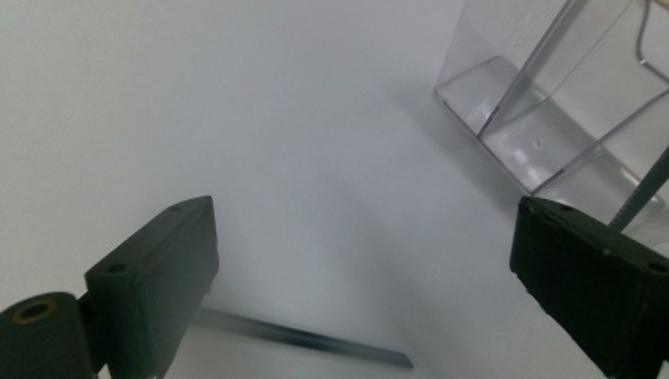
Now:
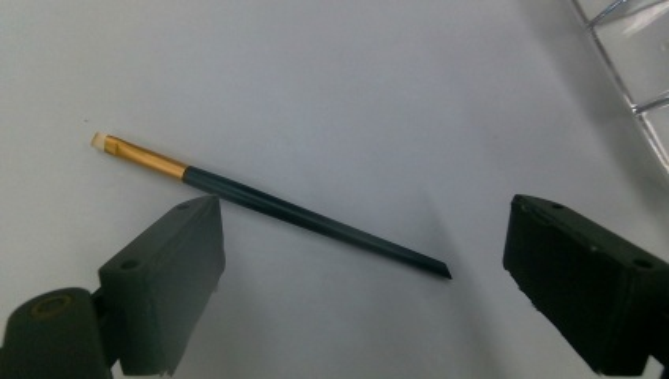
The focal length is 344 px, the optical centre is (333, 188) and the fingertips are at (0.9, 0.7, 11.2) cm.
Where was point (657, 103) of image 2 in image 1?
[541, 187]
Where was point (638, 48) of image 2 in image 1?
[515, 150]
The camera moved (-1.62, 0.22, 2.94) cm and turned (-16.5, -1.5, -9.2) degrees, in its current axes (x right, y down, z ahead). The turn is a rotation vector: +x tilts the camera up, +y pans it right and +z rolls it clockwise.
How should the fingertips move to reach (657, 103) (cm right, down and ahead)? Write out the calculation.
In image 1: (541, 187)
Lens distortion: small
With the camera's turn undone = (541, 187) rotated by (16.5, 1.5, 9.2) degrees = (565, 121)
Shift in x = 565 − 657 = -92 px
Pixels from centre = 565 − 333 = 232 px
Depth = (focal length × move right − pixels from centre × move ahead) / shift = (344 × (-1.62) − 232 × 2.94) / (-92) = (-557.28 − 682.08) / (-92) = -1239.36 / (-92) = 13.5 cm
Right of the camera = (x − centre x) × depth / focal length = (657 − 333) × 13.5 / 344 = 12.7 cm
Down from the camera = (y − centre y) × depth / focal length = (103 − 188) × 13.5 / 344 = -3.3 cm
Offset = (right, down, depth) − fingertips = (12.7, -3.3, 13.5) − (0.9, 0.7, 11.2) = (11.8, -4.0, 2.3) cm
Is that point where the fingertips would close? no
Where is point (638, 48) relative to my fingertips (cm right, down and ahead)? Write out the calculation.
In image 1: (515, 150)
Lens distortion: small
With the camera's turn undone = (515, 150) rotated by (16.5, 1.5, 9.2) degrees = (551, 77)
Shift in x = 551 − 638 = -87 px
Pixels from centre = 551 − 333 = 218 px
Depth = (focal length × move right − pixels from centre × move ahead) / shift = (344 × (-1.62) − 218 × 2.94) / (-87) = (-557.28 − 640.92) / (-87) = -1198.2 / (-87) = 13.8 cm
Right of the camera = (x − centre x) × depth / focal length = (638 − 333) × 13.8 / 344 = 12.2 cm
Down from the camera = (y − centre y) × depth / focal length = (48 − 188) × 13.8 / 344 = -5.6 cm
Offset = (right, down, depth) − fingertips = (12.2, -5.6, 13.8) − (0.9, 0.7, 11.2) = (11.3, -6.3, 2.6) cm
Is that point where the fingertips would close? no
